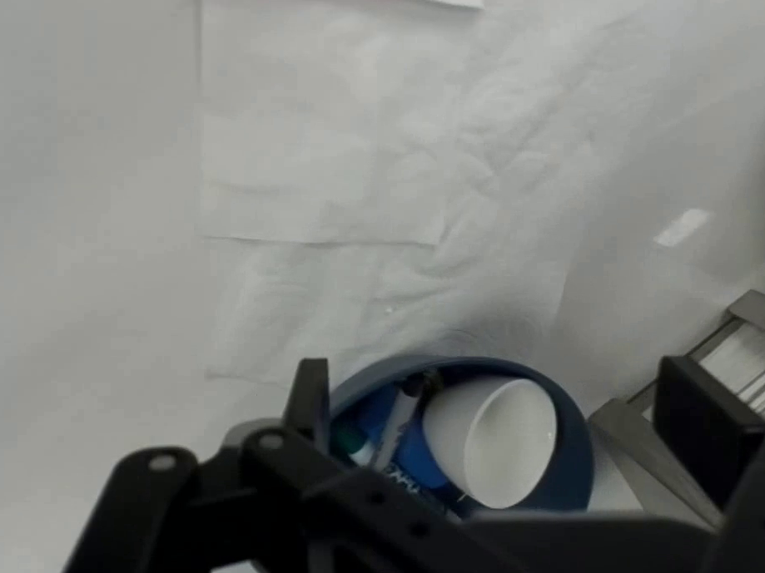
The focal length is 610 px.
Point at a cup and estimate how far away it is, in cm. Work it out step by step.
Position in the image: (489, 419)
Endpoints: (468, 380), (526, 496)
Apparent size = √((526 − 468)² + (496 − 380)²) = 130 px
True size ≈ 6.7 cm
Depth = focal length × true size ÷ apparent size = 610 × 6.7 ÷ 130 = 31.4 cm
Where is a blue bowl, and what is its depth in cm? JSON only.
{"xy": [563, 488], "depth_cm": 32.9}
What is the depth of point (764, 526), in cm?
8.4
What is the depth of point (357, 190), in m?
0.298
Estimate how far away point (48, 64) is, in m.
0.245
